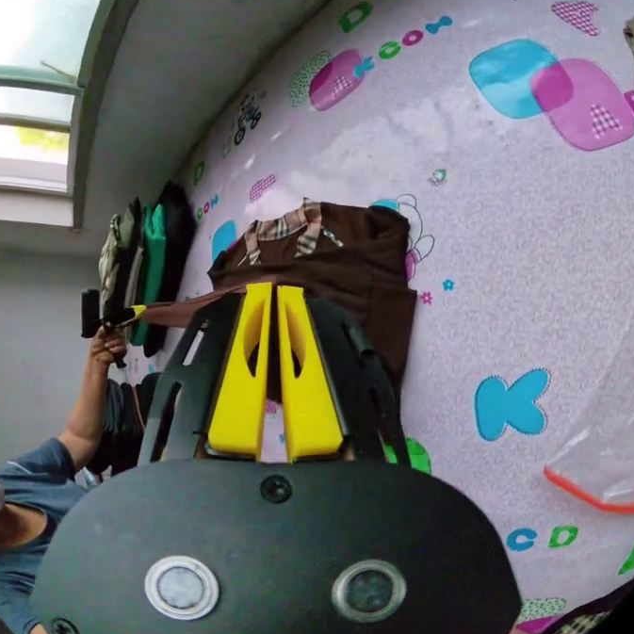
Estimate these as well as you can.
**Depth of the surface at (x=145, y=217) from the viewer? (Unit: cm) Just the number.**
79.9

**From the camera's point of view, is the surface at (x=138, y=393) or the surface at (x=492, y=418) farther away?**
surface at (x=138, y=393)

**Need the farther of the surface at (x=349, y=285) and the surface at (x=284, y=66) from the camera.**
surface at (x=284, y=66)

